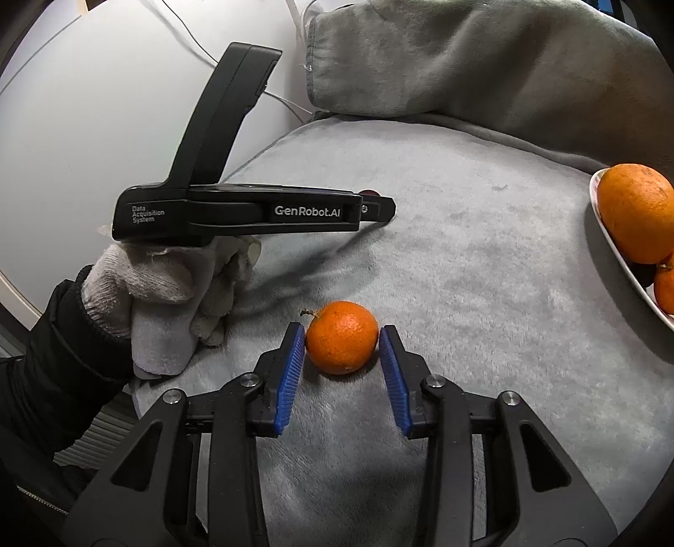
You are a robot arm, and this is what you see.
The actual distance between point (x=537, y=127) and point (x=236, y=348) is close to thirty-six centimetres.
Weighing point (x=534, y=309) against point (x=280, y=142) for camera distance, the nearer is point (x=534, y=309).
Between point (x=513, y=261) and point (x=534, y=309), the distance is four centimetres.
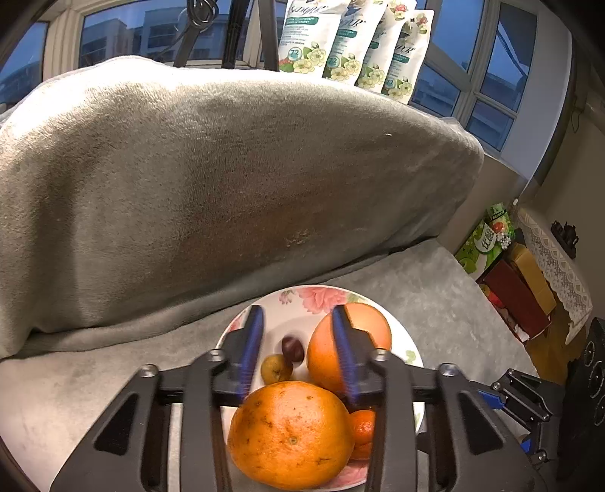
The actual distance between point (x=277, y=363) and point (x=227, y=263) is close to nine centimetres.
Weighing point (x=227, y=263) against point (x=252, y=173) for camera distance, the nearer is point (x=252, y=173).
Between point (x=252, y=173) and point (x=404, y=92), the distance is thirty-eight centimetres.
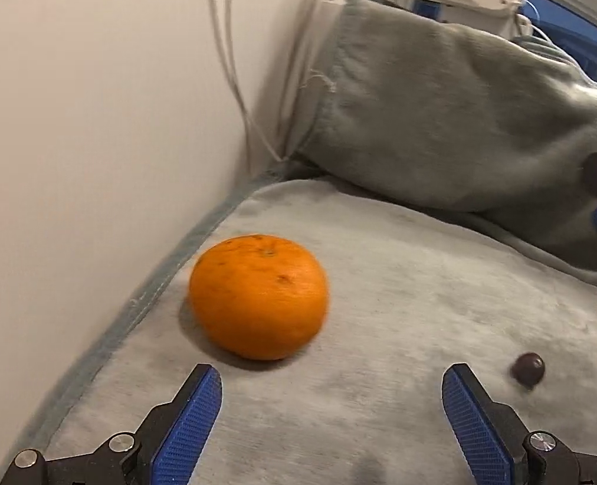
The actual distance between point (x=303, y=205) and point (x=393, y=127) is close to eleven centimetres.
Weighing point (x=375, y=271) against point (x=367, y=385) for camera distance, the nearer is point (x=367, y=385).
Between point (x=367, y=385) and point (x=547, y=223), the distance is thirty centimetres.
